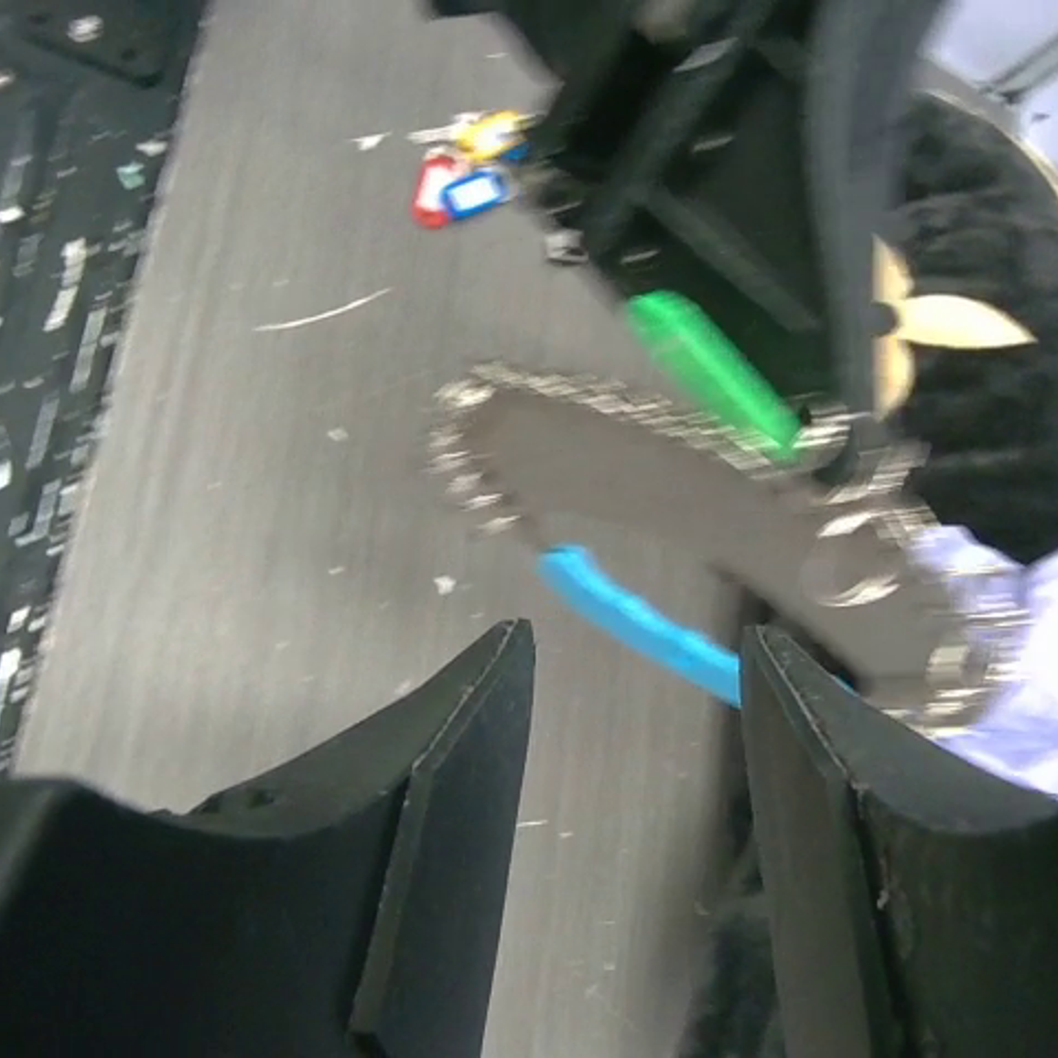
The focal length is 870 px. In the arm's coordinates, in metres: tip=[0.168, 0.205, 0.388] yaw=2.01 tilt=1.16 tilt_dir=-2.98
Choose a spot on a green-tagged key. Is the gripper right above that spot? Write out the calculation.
Green-tagged key: at (671, 325)
Going straight down, the gripper lands at: (268, 690)
Error right in the picture: about 0.022 m
Error up in the picture: about 0.073 m
Picture right, in the arm's axes = (cos(yaw), sin(yaw)) = (cos(2.01), sin(2.01)) = (-0.425, 0.905)
Picture up, in the arm's axes = (-sin(yaw), cos(yaw)) = (-0.905, -0.425)
Move = error right * picture right + error up * picture up = 0.022 * (-0.425, 0.905) + 0.073 * (-0.905, -0.425) = (-0.075, -0.011) m
New position = tip + move = (0.168, 0.205) + (-0.075, -0.011) = (0.093, 0.194) m
Length of the move = sqrt((-0.075)^2 + (-0.011)^2) = 0.076 m
Lined up (within 0.02 m)? 0.076 >= 0.02, so no
